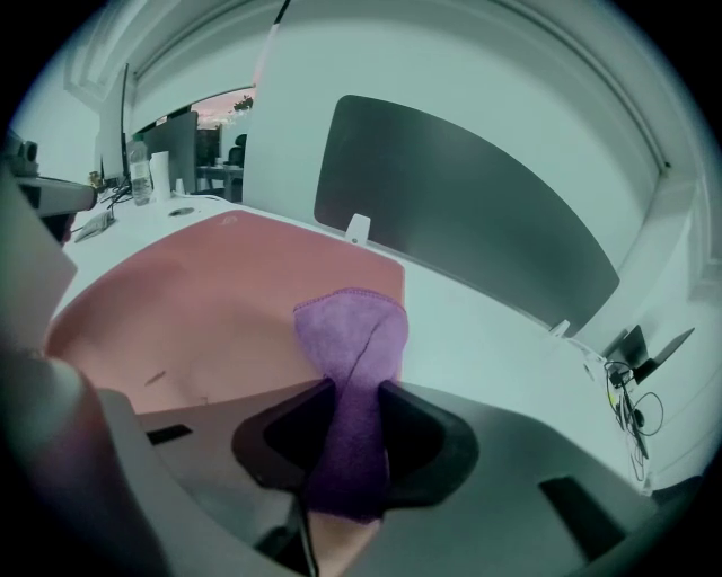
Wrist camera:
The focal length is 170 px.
### From where this photo was taken, how far away is the cloth seen at (354,337)?
110 mm

### What's the depth to point (261,177)?
533 mm

### At what distance from the camera does point (481,280) appear?
304 mm

### How far back from the lens is point (473,242)?
268 mm

